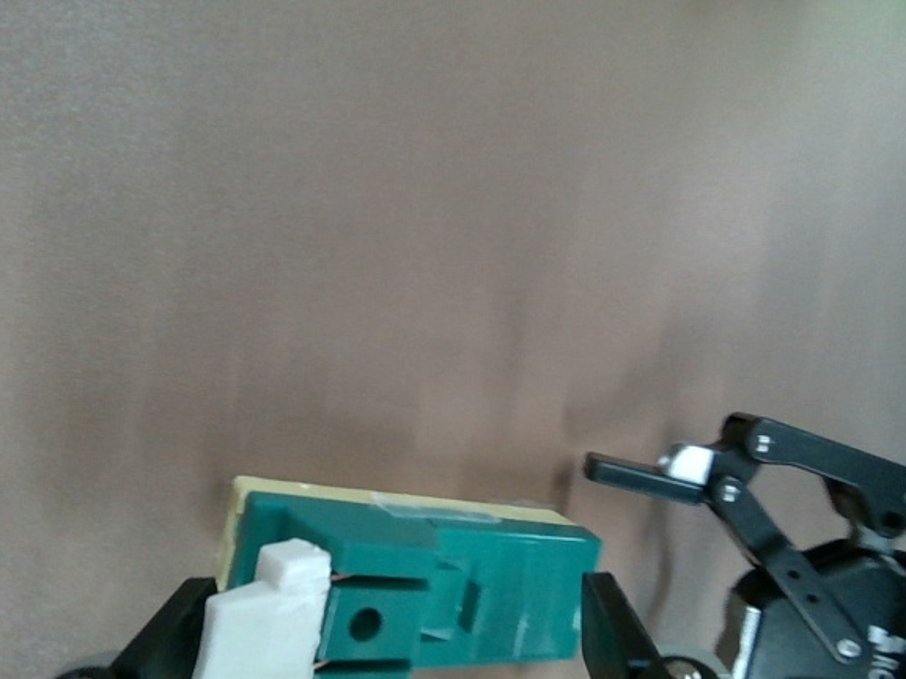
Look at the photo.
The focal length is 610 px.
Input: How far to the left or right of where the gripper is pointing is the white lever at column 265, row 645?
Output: Just about 0.028 m to the left.
